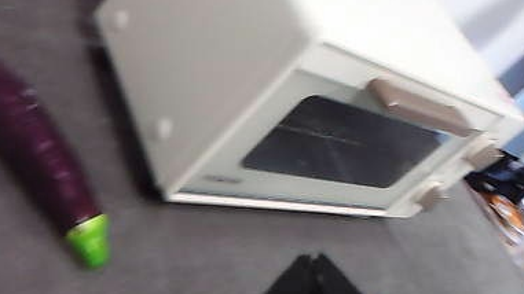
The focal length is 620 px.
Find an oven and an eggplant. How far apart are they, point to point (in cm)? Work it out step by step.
Oven: at (274, 78), depth ≈ 40.4 cm
Eggplant: at (26, 155), depth ≈ 39.9 cm
Gap across the image ≈ 16.5 cm
Depth gap = 40.4 - 39.9 = 0.5 cm
Straight-line distance = √(gap across the image² + depth gap²) = √(16.5² + 0.5²) = 16.5 cm
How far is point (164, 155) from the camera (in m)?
0.462
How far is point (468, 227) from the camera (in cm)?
91.3
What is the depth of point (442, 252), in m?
0.795
